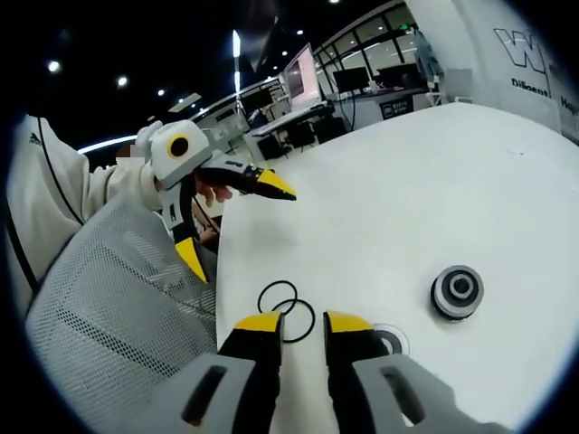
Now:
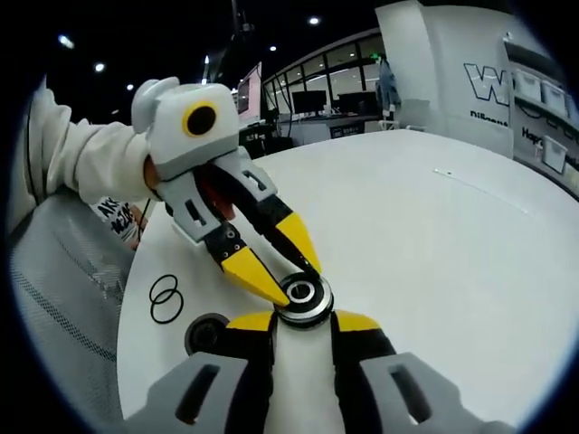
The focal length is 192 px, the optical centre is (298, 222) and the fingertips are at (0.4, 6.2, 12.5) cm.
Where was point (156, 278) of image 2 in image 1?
[263, 286]
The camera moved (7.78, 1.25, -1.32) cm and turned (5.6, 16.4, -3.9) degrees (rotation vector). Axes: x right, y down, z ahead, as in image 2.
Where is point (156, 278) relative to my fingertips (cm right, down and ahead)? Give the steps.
Same point in image 1: (263, 286)
Lens distortion: too large to triangulate
Depth by eye ≈ 17.8 cm
Right of the camera ≈ -17.3 cm
Down from the camera ≈ 6.9 cm
From the fingertips = (right, down, depth) - fingertips = (-17.3, 6.9, 17.8) - (0.4, 6.2, 12.5) = (-17.7, 0.7, 5.3) cm
Between the fingers? no
